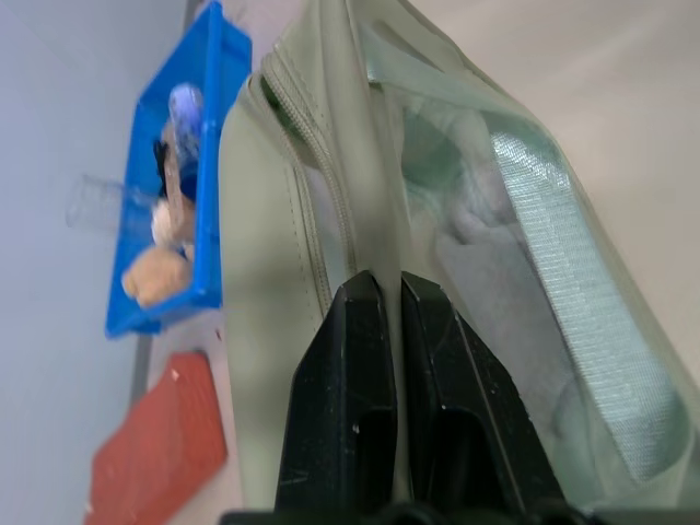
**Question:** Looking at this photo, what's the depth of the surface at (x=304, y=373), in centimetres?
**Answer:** ~6.7 cm

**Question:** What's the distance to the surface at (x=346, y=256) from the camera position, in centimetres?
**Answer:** ~9.9 cm

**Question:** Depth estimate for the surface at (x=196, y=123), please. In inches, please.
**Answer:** ~20.2 in

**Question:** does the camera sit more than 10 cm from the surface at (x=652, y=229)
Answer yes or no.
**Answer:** Yes

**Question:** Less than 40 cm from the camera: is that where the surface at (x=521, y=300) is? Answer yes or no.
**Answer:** Yes

